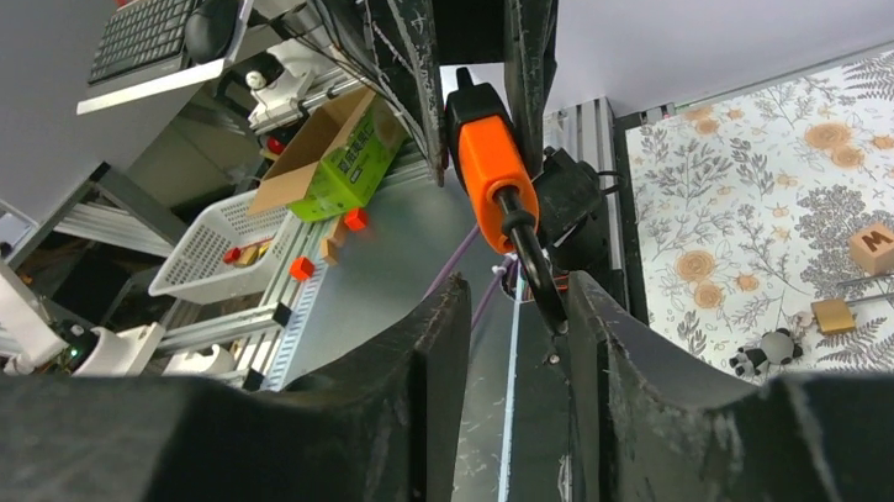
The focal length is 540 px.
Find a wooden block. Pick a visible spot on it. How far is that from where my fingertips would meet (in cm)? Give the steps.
Where the fingertips would meet: pixel (518, 277), depth ≈ 14.9 cm
Wooden block: pixel (877, 246), depth ≈ 45.7 cm
Forward = object depth - fingertip depth = 45.7 - 14.9 = 30.8 cm
Right of the fingertips ≈ 30.8 cm
Down from the fingertips ≈ 1.1 cm
Total distance = √(forward² + right² + down²) = √(30.8² + 30.8² + 1.1²) = 43.6 cm
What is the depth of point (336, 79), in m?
1.34
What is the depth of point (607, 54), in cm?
78.3
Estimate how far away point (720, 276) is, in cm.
53.6
